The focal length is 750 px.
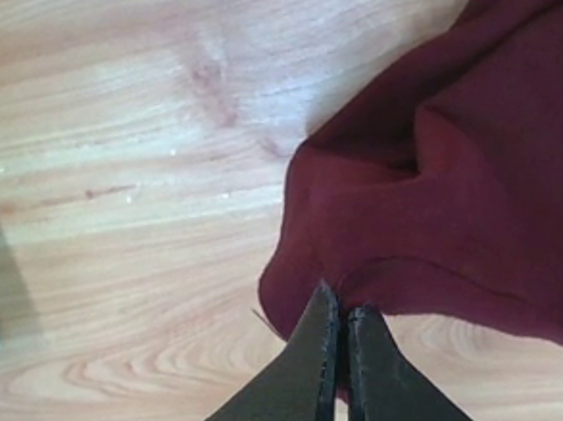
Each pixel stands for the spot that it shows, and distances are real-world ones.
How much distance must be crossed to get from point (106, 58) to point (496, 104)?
14.1 centimetres

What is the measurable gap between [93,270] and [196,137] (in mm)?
76

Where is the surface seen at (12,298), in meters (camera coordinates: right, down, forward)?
(-0.114, 0.038, 0.331)

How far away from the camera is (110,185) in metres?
0.301

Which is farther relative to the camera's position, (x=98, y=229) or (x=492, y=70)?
(x=98, y=229)

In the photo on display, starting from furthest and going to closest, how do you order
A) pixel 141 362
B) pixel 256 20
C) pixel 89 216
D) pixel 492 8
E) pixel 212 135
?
pixel 141 362 → pixel 89 216 → pixel 212 135 → pixel 256 20 → pixel 492 8

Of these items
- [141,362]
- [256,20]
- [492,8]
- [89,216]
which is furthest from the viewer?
[141,362]

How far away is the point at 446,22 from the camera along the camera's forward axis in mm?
253

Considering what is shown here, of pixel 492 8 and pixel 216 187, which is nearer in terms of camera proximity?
pixel 492 8

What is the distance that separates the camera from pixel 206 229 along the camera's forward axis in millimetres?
302

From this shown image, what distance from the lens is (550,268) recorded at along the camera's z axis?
0.248 m

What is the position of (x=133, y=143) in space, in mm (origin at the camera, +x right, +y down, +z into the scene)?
(-56, -26, 292)

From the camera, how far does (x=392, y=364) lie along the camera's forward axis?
0.102m

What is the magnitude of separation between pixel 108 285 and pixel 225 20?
12.4 cm

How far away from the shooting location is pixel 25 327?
0.337m

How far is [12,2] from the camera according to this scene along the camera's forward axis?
0.909 ft

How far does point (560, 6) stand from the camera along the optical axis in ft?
0.768

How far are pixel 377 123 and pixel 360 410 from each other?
0.186 m

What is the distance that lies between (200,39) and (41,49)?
0.060 meters

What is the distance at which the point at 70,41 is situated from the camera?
279 mm

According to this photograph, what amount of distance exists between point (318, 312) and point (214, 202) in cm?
17.2

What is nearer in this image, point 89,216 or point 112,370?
point 89,216

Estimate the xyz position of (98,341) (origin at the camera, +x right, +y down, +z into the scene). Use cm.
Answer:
(-7.8, 5.7, 33.3)
